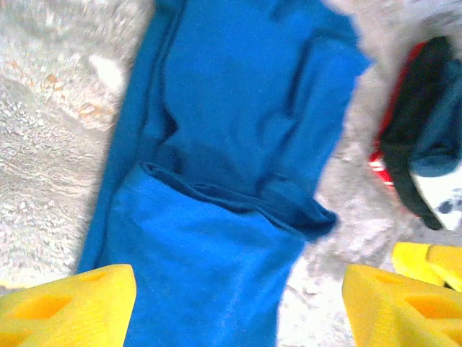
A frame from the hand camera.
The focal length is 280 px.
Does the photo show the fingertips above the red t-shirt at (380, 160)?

no

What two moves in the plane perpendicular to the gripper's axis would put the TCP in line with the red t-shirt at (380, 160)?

right 20.7 cm / down 8.7 cm

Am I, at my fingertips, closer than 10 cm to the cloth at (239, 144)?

no

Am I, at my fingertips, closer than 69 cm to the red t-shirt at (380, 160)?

yes

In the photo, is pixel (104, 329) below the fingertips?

yes

